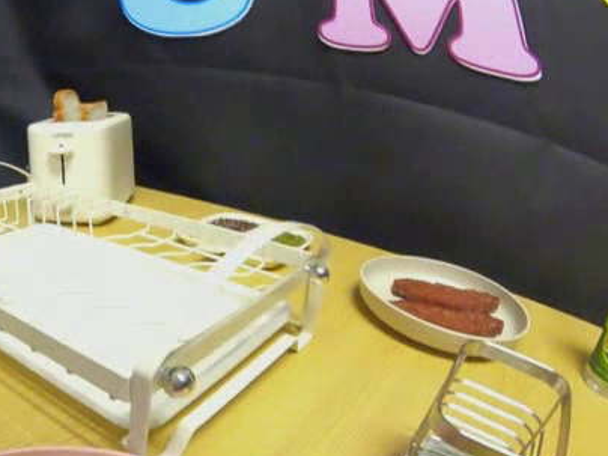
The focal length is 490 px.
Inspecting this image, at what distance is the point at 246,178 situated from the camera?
0.843 metres

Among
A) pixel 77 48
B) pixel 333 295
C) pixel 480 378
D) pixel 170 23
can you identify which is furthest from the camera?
pixel 77 48

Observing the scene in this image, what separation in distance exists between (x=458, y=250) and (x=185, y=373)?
608 millimetres

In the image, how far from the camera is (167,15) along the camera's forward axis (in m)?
0.796

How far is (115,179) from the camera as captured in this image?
25.85 inches

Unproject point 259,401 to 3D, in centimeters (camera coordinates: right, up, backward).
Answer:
(-2.6, -14.1, -33.8)

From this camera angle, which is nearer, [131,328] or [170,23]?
[131,328]

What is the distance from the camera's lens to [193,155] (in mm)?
864

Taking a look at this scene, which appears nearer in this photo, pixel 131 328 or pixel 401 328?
pixel 131 328

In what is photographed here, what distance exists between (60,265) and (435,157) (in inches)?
22.13

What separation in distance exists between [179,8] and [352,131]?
14.95 inches

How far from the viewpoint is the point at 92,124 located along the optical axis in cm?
62.0

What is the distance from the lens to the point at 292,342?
1.341 feet

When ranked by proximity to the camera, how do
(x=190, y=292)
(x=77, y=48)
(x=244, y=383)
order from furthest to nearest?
(x=77, y=48)
(x=190, y=292)
(x=244, y=383)

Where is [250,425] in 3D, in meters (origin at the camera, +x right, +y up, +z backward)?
(-0.028, -0.149, -0.307)

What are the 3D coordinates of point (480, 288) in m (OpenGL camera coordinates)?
(0.230, -0.071, -0.590)

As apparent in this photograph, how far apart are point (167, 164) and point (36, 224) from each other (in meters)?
0.341

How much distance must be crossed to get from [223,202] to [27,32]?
2.025ft

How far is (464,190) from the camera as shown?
73.6 cm

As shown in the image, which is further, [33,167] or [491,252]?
[491,252]

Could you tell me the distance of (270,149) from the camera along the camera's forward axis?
81.5 centimetres

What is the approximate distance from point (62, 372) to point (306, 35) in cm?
67.2

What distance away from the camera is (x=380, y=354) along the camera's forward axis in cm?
44.1
